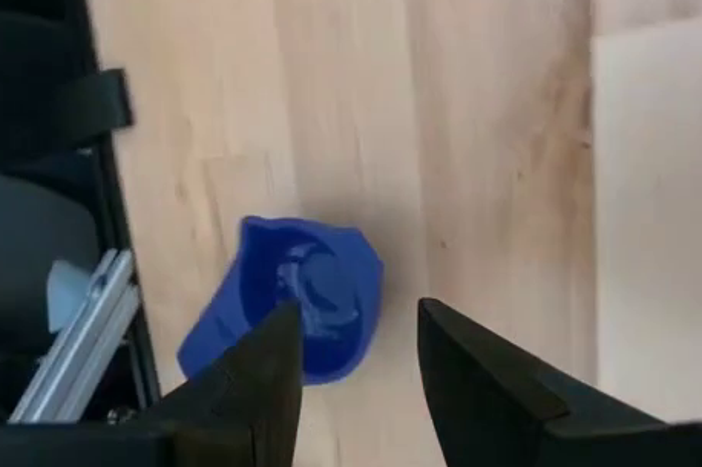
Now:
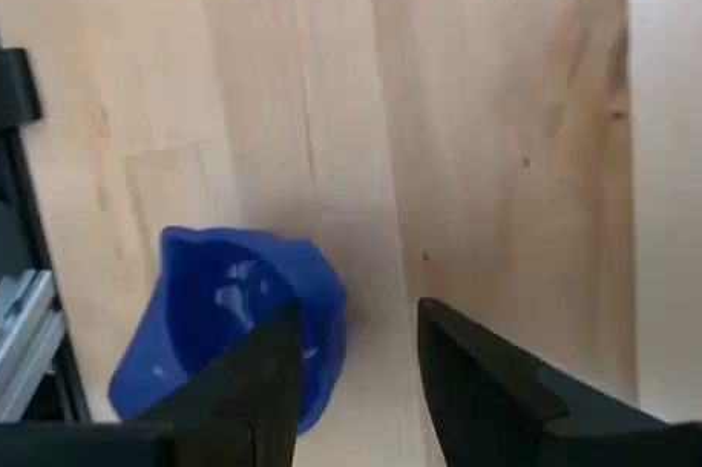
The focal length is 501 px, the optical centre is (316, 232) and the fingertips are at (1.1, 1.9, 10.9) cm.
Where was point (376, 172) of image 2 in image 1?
[408, 176]
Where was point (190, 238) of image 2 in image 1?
[267, 225]
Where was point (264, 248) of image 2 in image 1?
[323, 234]
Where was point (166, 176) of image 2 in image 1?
[237, 176]
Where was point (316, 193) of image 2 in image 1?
[361, 191]
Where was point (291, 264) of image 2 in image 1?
[342, 246]
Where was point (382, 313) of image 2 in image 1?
[408, 286]
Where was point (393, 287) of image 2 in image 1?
[418, 267]
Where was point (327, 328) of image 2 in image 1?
[364, 299]
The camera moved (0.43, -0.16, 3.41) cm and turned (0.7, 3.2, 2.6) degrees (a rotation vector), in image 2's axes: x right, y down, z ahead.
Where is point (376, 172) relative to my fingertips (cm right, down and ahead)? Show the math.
Match in image 1: (408, 176)
Lens distortion: small
With the camera's turn undone = (408, 176) rotated by (-0.7, -3.2, -2.6) degrees = (377, 179)
Disparity in y = 179 - 172 = 7 px, too small to triangulate
Depth by eye ~ 10.3 cm
Right of the camera = (x - centre x) * depth / focal length = (376 - 316) * 10.3 / 501 = 1.2 cm
Down from the camera = (y - centre y) * depth / focal length = (172 - 232) * 10.3 / 501 = -1.2 cm
Offset = (right, down, depth) - fingertips = (1.2, -1.2, 10.3) - (1.1, 1.9, 10.9) = (0.1, -3.1, -0.6) cm
Between the fingers? no
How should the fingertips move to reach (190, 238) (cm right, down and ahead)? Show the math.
Match in image 1: (267, 225)
Lens distortion: small
With the camera's turn undone = (267, 225) rotated by (-0.7, -3.2, -2.6) degrees = (238, 234)
Disparity in x = 238 - 190 = 48 px
Pixels from centre = 238 - 316 = -78 px
Depth = (focal length * move right - pixels from centre * move ahead) / disparity = (501 * 0.43 - (-78) * 3.41) / 48 = (215.43 - (-265.98)) / 48 = 481.41 / 48 = 10.0 cm
Right of the camera = (x - centre x) * depth / focal length = (190 - 316) * 10.0 / 501 = -2.5 cm
Down from the camera = (y - centre y) * depth / focal length = (238 - 232) * 10.0 / 501 = 0.1 cm
Offset = (right, down, depth) - fingertips = (-2.5, 0.1, 10.0) - (1.1, 1.9, 10.9) = (-3.6, -1.8, -0.9) cm
Between the fingers? no
